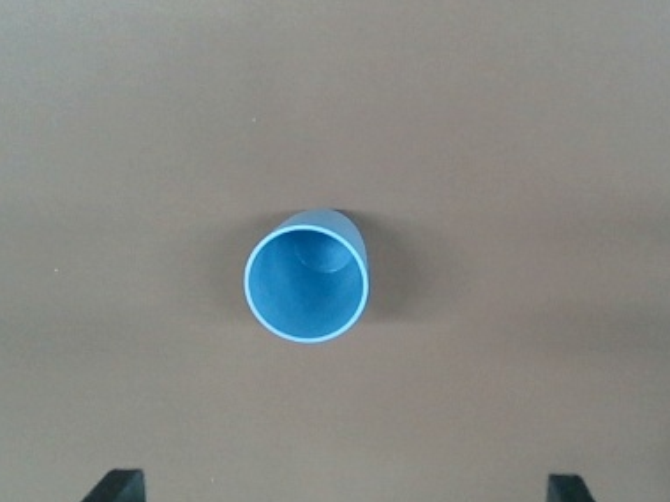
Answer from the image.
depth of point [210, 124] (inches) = 20
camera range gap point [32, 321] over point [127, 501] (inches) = 17
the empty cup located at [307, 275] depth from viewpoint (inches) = 21
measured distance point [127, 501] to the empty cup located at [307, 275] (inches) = 15
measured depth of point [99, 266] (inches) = 22
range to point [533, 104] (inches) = 19
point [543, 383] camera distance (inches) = 22
